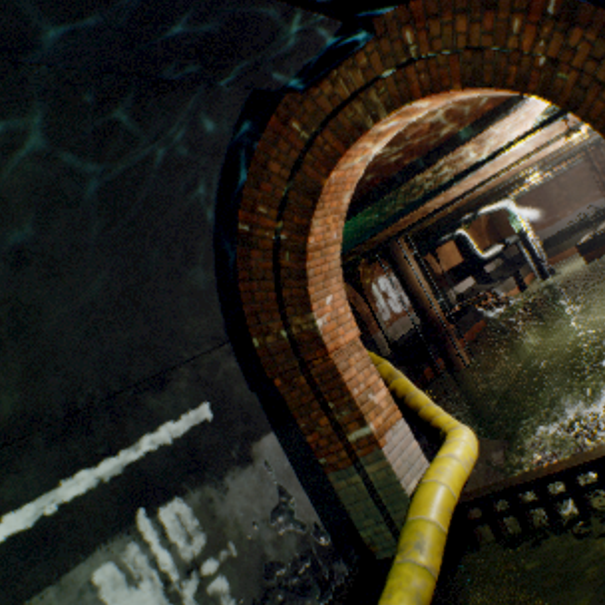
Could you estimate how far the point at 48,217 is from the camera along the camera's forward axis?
436cm

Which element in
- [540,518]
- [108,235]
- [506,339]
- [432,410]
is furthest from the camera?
[506,339]

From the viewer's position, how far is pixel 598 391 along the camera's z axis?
86.3 ft

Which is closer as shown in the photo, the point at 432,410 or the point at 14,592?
the point at 14,592

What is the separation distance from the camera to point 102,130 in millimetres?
4313

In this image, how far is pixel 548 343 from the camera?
37.5m

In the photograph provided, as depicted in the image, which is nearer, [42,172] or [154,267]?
[42,172]

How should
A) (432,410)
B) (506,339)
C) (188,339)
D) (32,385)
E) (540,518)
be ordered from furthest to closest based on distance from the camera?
(506,339), (432,410), (540,518), (188,339), (32,385)

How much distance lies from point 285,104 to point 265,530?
12.2 feet

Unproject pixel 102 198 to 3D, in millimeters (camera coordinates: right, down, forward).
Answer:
(-1355, -710, 4662)

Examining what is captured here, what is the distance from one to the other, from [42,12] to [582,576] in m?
5.44

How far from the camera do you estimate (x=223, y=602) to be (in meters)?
4.97

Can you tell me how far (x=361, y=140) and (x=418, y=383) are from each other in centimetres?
1997

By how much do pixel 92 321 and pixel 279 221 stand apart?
6.53 ft

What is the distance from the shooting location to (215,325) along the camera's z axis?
238 inches

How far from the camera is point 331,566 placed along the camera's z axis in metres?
5.97

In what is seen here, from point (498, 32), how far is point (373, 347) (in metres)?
24.1

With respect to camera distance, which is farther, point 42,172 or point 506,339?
point 506,339

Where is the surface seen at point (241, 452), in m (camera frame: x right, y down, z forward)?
(-0.52, 1.37, 5.79)

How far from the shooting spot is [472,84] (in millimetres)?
4951

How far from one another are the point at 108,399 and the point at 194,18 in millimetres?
2743

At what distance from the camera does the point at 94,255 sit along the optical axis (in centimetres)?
480

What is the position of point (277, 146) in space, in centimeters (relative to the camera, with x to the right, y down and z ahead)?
(-19, -137, 580)
